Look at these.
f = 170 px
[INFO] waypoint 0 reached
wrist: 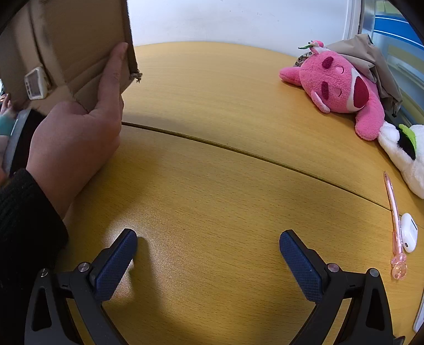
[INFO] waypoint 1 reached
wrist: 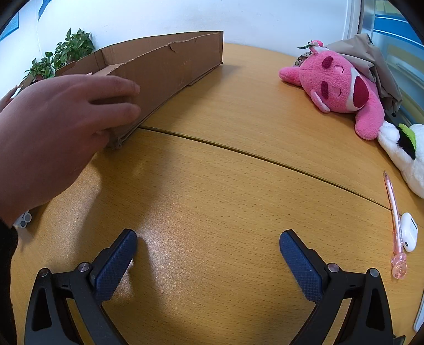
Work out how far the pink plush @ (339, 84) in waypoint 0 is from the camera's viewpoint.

The pink plush @ (339, 84) in waypoint 0 has a depth from the camera of 7.3 in.

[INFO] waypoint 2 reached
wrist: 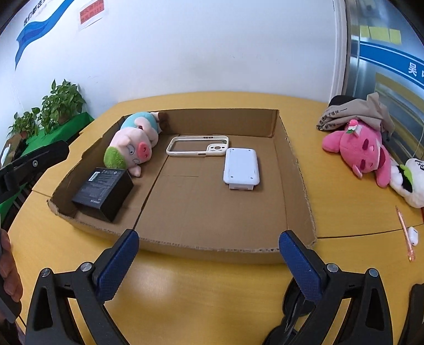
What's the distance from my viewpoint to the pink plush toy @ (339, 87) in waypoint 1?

Measured from the camera, the pink plush toy @ (339, 87) in waypoint 1 is 7.4 in away.

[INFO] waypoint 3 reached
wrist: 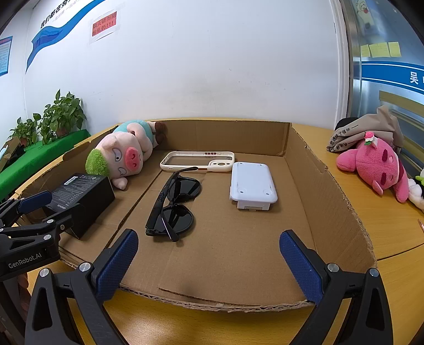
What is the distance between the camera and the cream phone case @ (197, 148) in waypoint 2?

The cream phone case @ (197, 148) in waypoint 2 sits 16.3 in from the camera.

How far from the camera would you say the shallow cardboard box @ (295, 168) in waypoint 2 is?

Along the camera's viewing axis, the shallow cardboard box @ (295, 168) in waypoint 2 is 9.5 in out.

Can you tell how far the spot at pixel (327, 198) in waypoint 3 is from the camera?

Relative to the camera, the spot at pixel (327, 198) in waypoint 3 sits at a depth of 6.2 in.

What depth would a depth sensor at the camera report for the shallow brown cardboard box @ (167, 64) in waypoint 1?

The camera is separated from the shallow brown cardboard box @ (167, 64) in waypoint 1 by 7.4 in.

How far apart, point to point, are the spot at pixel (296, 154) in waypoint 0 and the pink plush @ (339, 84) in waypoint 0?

The pink plush @ (339, 84) in waypoint 0 lies at a distance from the spot at pixel (296, 154) in waypoint 0 of about 6.4 in.

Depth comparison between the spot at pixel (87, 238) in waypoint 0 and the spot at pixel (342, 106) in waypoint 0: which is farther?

As for the spot at pixel (87, 238) in waypoint 0 and the spot at pixel (342, 106) in waypoint 0, the farther away is the spot at pixel (342, 106) in waypoint 0.

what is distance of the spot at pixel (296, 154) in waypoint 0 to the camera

The spot at pixel (296, 154) in waypoint 0 lies at roughly 6.7 in from the camera.

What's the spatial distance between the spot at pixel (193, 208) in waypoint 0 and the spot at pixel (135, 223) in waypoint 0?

In the real scene, the spot at pixel (193, 208) in waypoint 0 and the spot at pixel (135, 223) in waypoint 0 are separated by 1.9 in, point to point.

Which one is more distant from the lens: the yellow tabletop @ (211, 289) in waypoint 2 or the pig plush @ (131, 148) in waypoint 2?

Of the yellow tabletop @ (211, 289) in waypoint 2 and the pig plush @ (131, 148) in waypoint 2, the one with the larger depth is the pig plush.

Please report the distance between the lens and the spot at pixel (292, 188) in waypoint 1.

Measured from the camera, the spot at pixel (292, 188) in waypoint 1 is 5.6 in away.

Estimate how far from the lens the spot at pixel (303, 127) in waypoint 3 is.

In camera coordinates, the spot at pixel (303, 127) in waypoint 3 has a depth of 28.3 in.

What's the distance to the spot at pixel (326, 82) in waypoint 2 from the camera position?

Measured from the camera, the spot at pixel (326, 82) in waypoint 2 is 26.8 in away.

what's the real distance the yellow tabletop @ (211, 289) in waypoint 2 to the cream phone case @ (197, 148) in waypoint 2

The cream phone case @ (197, 148) in waypoint 2 lies at a distance from the yellow tabletop @ (211, 289) in waypoint 2 of about 12.4 in.

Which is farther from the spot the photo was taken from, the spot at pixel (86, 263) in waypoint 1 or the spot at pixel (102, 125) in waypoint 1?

Between the spot at pixel (86, 263) in waypoint 1 and the spot at pixel (102, 125) in waypoint 1, the more distant from the lens is the spot at pixel (102, 125) in waypoint 1.

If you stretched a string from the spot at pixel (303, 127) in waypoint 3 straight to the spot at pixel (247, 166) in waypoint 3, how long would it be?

As the crow flies, the spot at pixel (303, 127) in waypoint 3 to the spot at pixel (247, 166) in waypoint 3 is 24.3 in.

